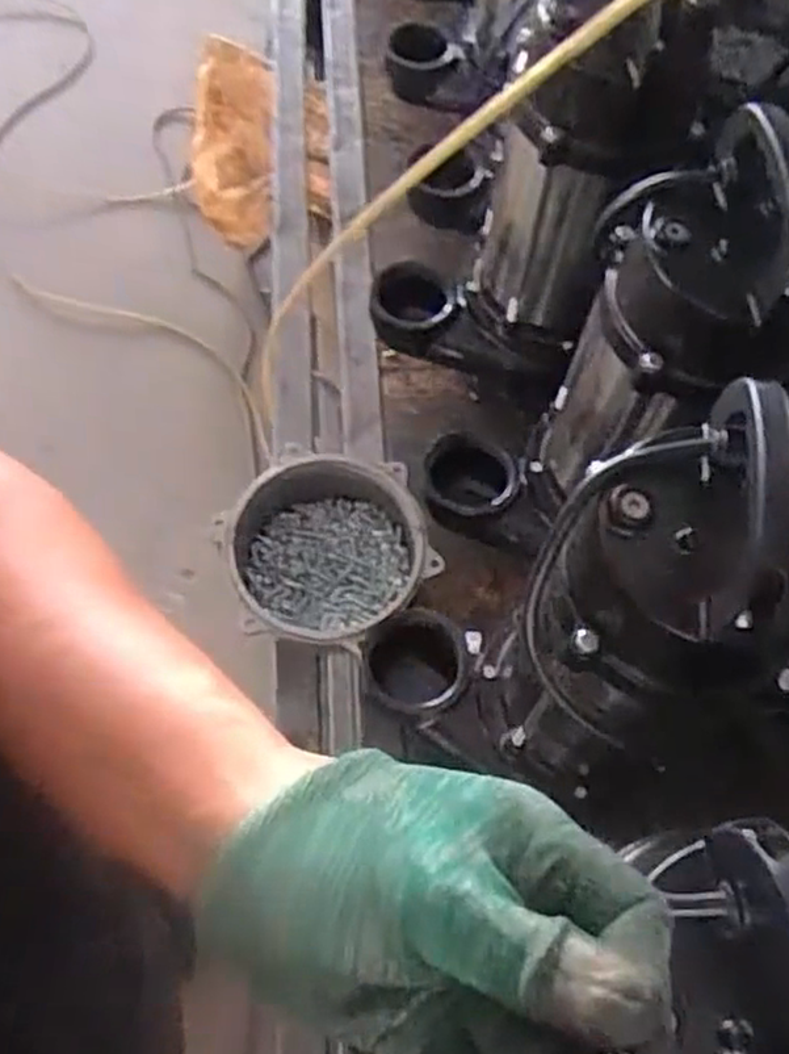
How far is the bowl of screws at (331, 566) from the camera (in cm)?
70.0
